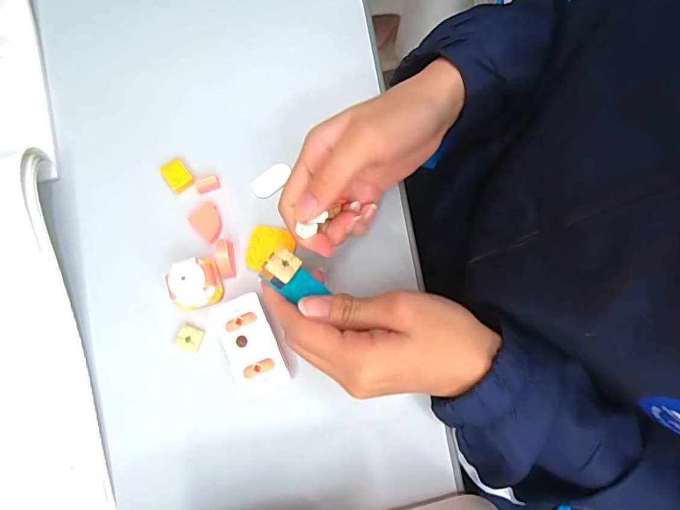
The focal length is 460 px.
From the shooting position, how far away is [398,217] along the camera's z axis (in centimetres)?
33.4

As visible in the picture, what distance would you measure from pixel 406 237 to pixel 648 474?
0.203 meters

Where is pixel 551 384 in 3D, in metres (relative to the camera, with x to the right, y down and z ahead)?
(0.119, 0.073, 0.258)

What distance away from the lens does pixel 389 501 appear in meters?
0.294

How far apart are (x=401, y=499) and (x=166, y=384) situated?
0.570ft

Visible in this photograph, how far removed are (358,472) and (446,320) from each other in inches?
4.89

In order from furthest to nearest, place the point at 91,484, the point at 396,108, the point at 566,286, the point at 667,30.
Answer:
the point at 91,484
the point at 396,108
the point at 566,286
the point at 667,30

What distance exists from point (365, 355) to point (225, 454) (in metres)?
0.135

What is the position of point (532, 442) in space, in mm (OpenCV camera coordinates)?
(109, 107, 261)

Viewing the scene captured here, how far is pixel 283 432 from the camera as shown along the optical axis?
0.994ft

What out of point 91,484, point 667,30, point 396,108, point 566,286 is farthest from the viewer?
point 91,484

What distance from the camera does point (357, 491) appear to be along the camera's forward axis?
11.61 inches

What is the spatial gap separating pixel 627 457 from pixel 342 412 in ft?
0.556

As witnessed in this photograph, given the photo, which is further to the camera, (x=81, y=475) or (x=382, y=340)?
(x=81, y=475)

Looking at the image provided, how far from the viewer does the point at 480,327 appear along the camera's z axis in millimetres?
263

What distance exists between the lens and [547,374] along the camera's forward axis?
25.9 cm

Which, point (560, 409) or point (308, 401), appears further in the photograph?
point (308, 401)

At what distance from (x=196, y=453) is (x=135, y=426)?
0.045 metres

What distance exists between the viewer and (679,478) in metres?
0.265

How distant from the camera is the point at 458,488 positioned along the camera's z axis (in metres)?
0.296

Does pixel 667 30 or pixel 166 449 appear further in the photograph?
pixel 166 449

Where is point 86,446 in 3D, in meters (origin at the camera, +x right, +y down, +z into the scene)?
(-0.166, 0.126, 0.300)

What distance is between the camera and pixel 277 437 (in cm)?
30.2
